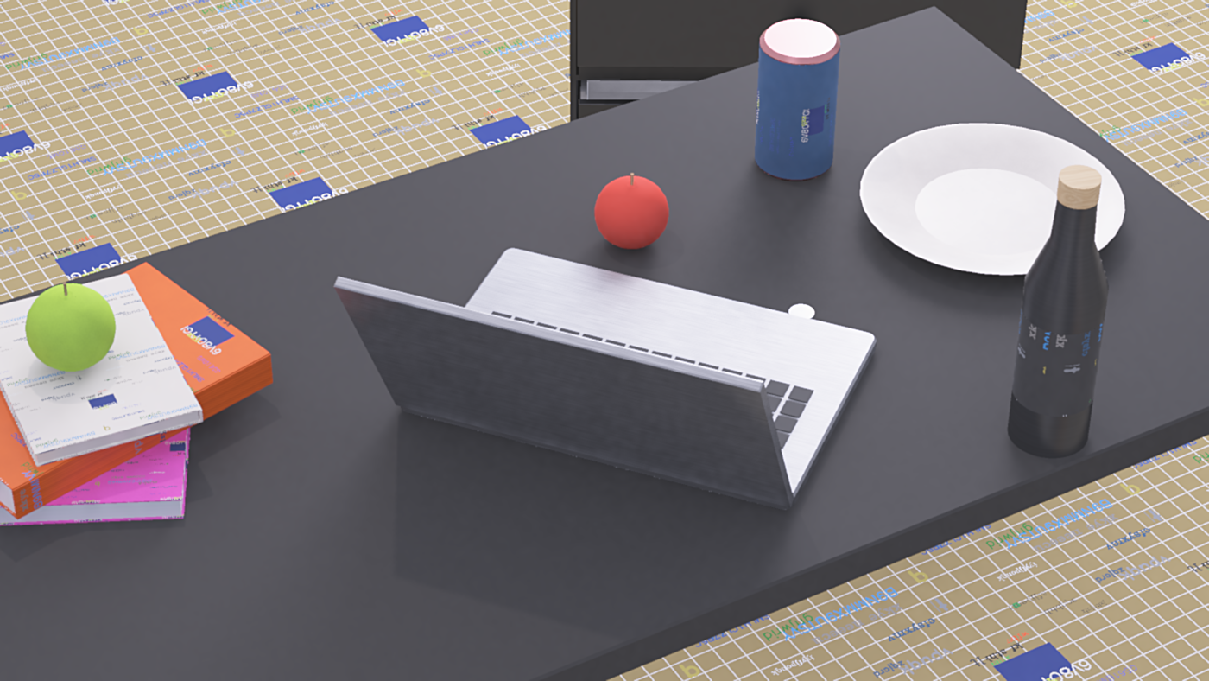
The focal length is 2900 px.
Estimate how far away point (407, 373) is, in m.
2.107
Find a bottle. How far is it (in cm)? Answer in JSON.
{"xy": [1061, 327], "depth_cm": 206.5}
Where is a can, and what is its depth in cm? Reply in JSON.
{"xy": [796, 99], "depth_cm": 236.7}
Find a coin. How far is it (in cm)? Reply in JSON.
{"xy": [802, 311], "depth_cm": 227.6}
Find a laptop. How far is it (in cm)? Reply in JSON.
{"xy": [617, 383], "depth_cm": 198.6}
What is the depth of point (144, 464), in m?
2.101
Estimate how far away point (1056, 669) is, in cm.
329.7
